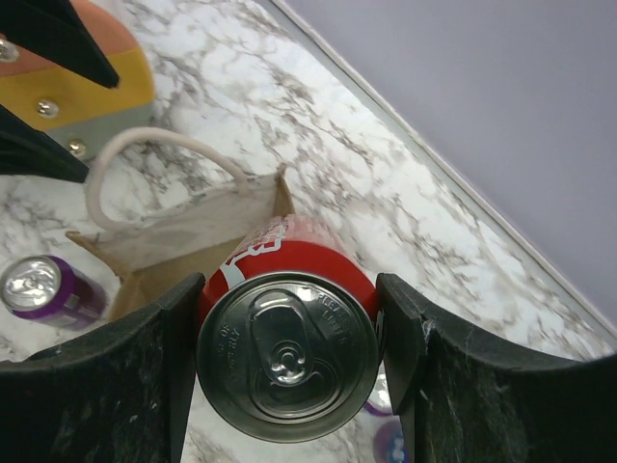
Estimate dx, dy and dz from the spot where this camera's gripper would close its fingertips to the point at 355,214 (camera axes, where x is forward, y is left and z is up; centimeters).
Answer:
(41.7, -7.4, 4.6)

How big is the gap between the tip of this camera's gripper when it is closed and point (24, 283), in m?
0.34

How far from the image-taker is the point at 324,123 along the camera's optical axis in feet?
2.03

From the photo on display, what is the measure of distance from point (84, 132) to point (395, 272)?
0.45 m

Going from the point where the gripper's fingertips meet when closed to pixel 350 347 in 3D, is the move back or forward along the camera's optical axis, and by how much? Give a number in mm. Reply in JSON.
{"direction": "back", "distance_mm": 40}

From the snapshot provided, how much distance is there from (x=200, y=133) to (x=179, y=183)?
9.0 cm

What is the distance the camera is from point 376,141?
62.2 centimetres

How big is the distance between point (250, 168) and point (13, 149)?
0.37m

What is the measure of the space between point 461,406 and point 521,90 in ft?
1.68

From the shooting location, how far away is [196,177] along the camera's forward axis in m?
0.55

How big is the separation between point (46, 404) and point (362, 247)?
50.8 cm

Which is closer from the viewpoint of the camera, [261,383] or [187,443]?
[261,383]

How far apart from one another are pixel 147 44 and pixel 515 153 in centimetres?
59.9

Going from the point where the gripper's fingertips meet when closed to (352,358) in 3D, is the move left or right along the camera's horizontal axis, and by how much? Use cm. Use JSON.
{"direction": "right", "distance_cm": 1.9}

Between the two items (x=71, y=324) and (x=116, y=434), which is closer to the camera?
(x=116, y=434)

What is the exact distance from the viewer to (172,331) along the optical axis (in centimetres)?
10.3

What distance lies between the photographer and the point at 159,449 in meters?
0.09

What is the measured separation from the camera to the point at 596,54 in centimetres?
39.0

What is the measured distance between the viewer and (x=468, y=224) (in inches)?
23.28

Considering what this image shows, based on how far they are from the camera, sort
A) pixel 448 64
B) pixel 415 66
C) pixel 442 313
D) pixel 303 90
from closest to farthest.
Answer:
pixel 442 313
pixel 448 64
pixel 415 66
pixel 303 90

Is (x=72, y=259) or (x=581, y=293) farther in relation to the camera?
(x=581, y=293)

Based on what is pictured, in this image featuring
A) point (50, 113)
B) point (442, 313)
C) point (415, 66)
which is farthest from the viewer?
point (415, 66)

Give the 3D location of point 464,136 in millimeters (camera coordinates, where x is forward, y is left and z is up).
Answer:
(581, -236, 149)

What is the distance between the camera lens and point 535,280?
0.57 meters

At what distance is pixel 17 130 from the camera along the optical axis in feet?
0.66

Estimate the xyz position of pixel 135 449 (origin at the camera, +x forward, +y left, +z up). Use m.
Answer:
(0.081, 0.038, -0.047)

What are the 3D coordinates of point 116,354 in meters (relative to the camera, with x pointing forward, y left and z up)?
(0.076, 0.039, -0.024)
